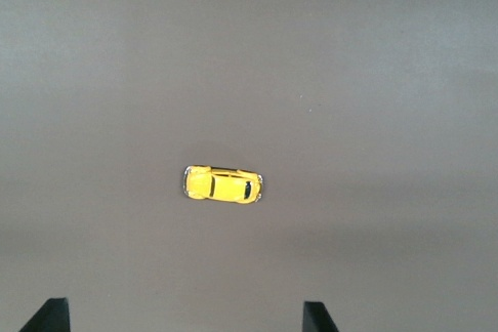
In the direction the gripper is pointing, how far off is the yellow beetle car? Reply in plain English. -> In the pointing direction, the distance still to close between the jaws and the yellow beetle car is 39.3cm.
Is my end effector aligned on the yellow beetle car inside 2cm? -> yes
